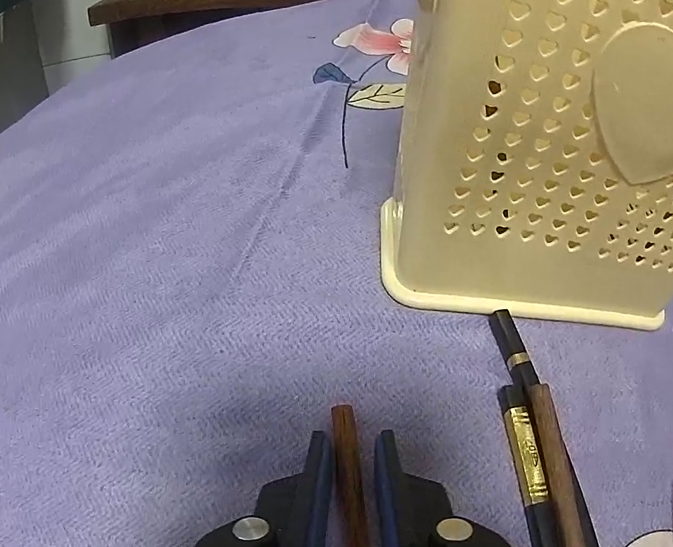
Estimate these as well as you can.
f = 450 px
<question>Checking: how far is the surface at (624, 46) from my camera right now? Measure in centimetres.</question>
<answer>Depth: 8.0 cm.</answer>
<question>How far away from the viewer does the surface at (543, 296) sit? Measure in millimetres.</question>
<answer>157 mm from the camera.</answer>
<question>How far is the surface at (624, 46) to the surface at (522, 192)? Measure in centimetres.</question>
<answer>~5.5 cm</answer>
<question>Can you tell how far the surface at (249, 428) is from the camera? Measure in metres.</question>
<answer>Roughly 0.127 m from the viewpoint.</answer>
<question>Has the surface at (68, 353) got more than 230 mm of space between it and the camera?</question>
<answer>No</answer>
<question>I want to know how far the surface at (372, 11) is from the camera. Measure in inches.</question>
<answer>The surface at (372, 11) sits about 15.7 in away.</answer>
